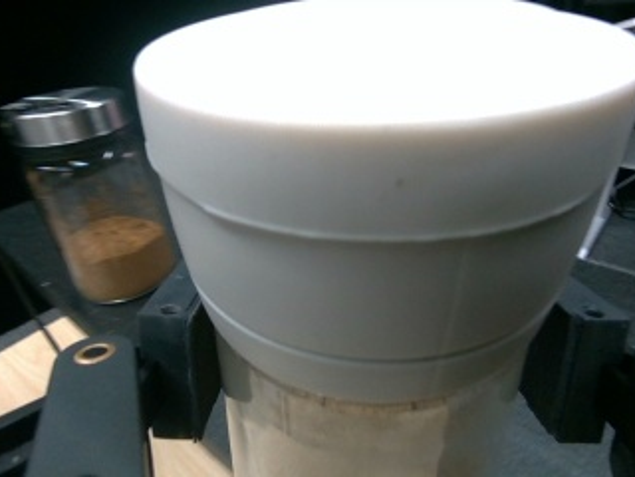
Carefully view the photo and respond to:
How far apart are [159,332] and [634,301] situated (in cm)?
24.5

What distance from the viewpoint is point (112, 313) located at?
245 mm

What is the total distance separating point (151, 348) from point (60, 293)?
0.23 m

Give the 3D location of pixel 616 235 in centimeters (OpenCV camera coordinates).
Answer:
(116.5, -1.1, 166.6)

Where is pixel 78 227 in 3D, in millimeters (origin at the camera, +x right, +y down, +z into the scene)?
(-128, -6, 231)

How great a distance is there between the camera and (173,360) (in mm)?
72

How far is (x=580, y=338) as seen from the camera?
0.228 feet

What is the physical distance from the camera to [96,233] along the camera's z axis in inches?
9.18

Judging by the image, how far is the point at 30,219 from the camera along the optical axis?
1.154ft

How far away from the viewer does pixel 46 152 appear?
214mm

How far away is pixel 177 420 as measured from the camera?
0.244 ft

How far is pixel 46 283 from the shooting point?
27.0 cm

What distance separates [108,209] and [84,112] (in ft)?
0.17

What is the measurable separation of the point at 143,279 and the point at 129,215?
3.8cm

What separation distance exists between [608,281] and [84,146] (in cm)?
28.9

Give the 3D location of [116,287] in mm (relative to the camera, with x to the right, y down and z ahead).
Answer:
(-115, 28, 246)

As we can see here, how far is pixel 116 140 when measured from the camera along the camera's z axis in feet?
0.75
